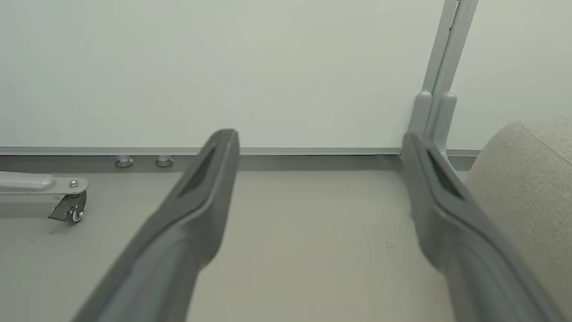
distance from camera to pixel (484, 105)?
(a) 98 centimetres (b) 45 centimetres (c) 21 centimetres
(a) 98 centimetres

How far is pixel (162, 84) from where the picture was taken?
(a) 83 centimetres (b) 46 centimetres
(a) 83 centimetres

which one closer to camera, pixel (7, 16) or pixel (253, 199)?
(a) pixel (253, 199) (b) pixel (7, 16)
(b) pixel (7, 16)

